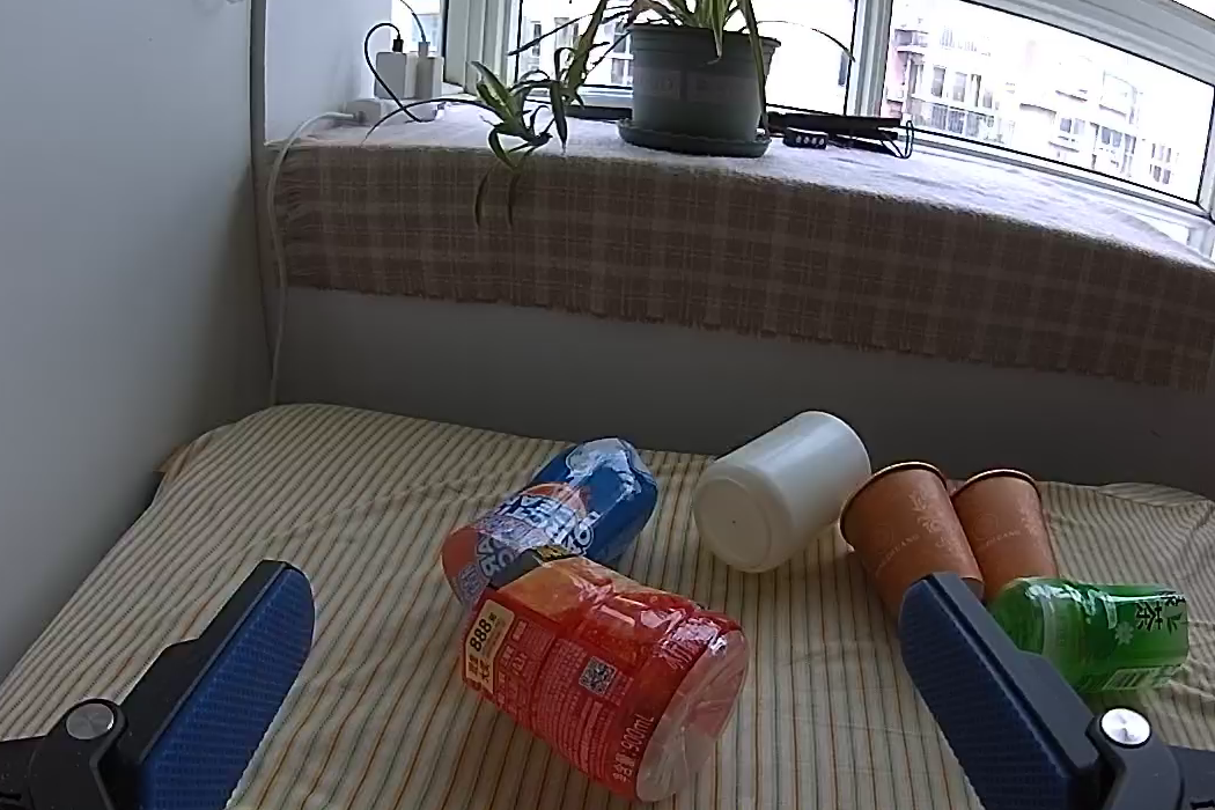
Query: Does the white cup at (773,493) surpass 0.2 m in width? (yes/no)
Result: no
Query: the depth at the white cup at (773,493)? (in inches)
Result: roughly 14.5 in
